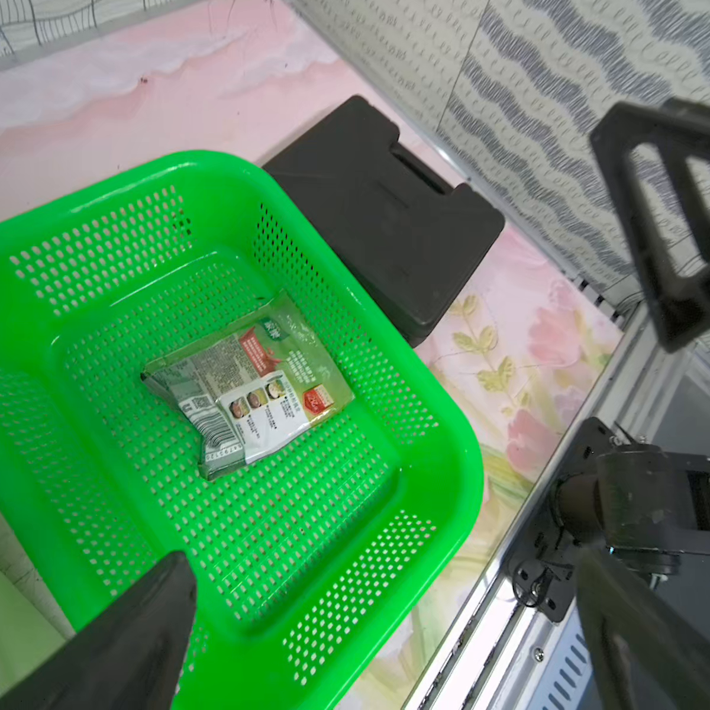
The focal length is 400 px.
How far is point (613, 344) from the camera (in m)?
0.524
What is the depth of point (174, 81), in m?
0.487
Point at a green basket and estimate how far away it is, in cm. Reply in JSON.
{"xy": [319, 538], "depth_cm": 35.2}
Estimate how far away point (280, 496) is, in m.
0.356
